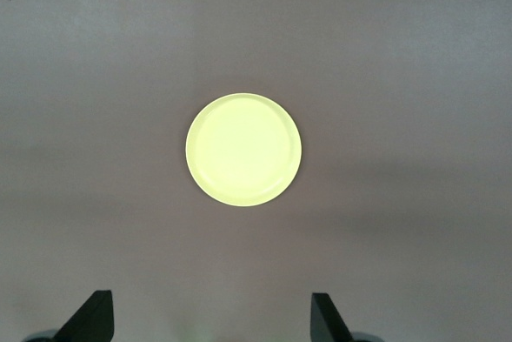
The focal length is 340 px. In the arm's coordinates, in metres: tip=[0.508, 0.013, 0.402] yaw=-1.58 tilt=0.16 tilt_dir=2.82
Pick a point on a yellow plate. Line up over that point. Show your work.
Yellow plate: pixel (244, 143)
Spot straight below the gripper: (241, 149)
Error right in the picture ≈ 0.006 m
Error up in the picture ≈ 0.011 m
Picture right, in the arm's axes = (cos(yaw), sin(yaw)) = (cos(-1.58), sin(-1.58)) = (-0.009, -1.000)
Picture up, in the arm's axes = (-sin(yaw), cos(yaw)) = (1.000, -0.009)
Move = error right * picture right + error up * picture up = 0.006 * (-0.009, -1.000) + 0.011 * (1.000, -0.009) = (0.011, -0.006) m
Target = tip + move = (0.508, 0.013) + (0.011, -0.006) = (0.519, 0.007) m
Distance to move = sqrt(0.011^2 + (-0.006)^2) = 0.013 m
Already lined up (within 0.02 m)? 0.013 < 0.02, so yes
